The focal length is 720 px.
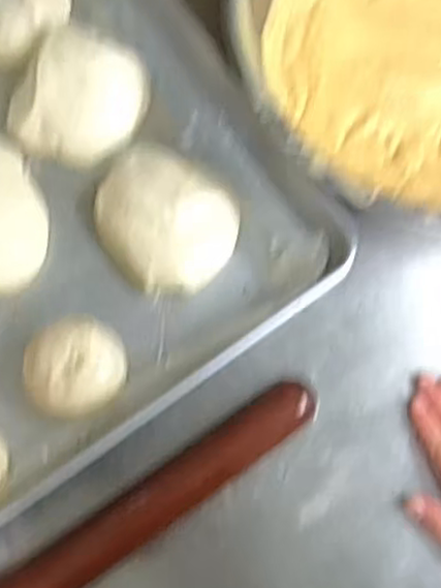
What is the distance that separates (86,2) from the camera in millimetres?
624

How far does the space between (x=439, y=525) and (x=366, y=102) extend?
0.321 meters

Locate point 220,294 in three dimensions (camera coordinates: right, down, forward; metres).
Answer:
(0.001, 0.003, 0.557)

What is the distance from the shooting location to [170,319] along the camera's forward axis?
1.817 feet

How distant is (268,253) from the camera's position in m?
0.551

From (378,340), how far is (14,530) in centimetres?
30.5

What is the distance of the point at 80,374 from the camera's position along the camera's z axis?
19.29 inches

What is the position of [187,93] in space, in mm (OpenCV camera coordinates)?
(-24, -148, 596)

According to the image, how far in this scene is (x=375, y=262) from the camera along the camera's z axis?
22.27 inches

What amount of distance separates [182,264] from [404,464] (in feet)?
0.726

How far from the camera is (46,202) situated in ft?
1.867

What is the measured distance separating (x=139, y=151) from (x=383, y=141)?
184 millimetres

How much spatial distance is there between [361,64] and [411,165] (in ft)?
0.290

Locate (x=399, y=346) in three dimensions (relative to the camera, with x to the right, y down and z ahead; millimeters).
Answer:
(138, 42, 551)

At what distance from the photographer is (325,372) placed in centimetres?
53.6

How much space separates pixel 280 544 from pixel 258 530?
0.061 feet

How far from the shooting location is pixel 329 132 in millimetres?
574

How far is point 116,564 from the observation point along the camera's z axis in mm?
493
